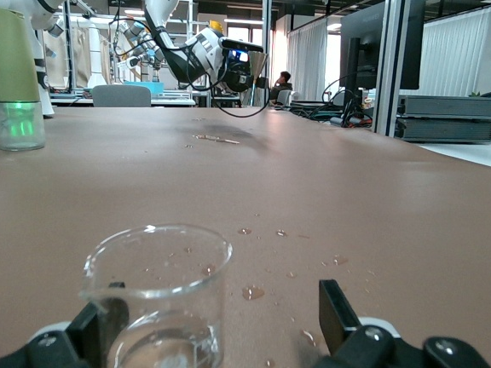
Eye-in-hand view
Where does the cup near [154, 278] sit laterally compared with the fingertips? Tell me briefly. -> Looks like 46 millimetres to the left.
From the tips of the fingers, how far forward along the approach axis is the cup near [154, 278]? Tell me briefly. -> Approx. 43 millimetres.
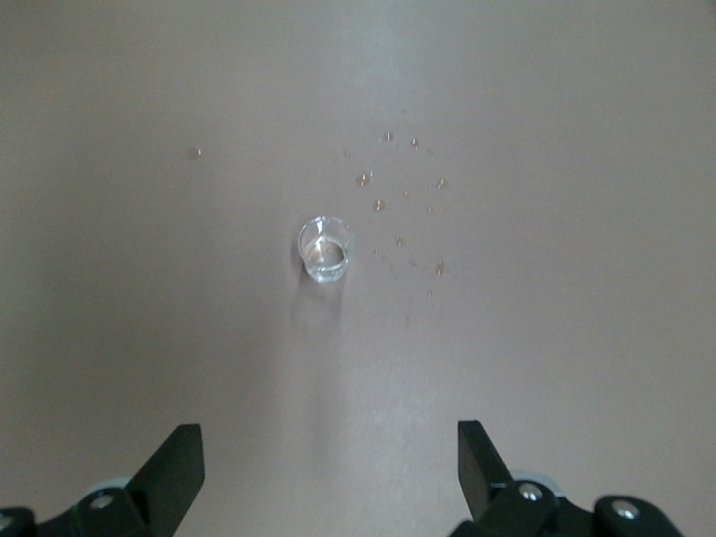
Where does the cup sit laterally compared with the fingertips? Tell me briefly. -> Looks like 23 millimetres to the left.
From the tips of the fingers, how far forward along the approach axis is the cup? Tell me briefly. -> Approx. 294 millimetres.
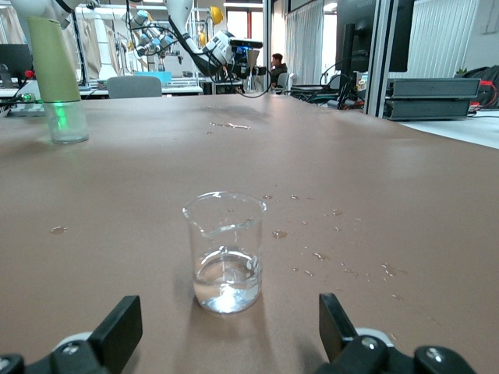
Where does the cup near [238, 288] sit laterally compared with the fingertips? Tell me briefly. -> Looks like 3 millimetres to the right.
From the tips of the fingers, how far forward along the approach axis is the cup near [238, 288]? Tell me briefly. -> Approx. 22 millimetres.
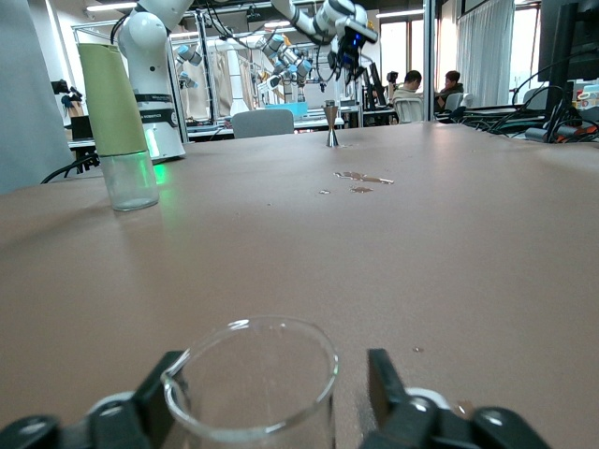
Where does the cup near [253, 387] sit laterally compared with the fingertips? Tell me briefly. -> Looks like 10 millimetres to the left.
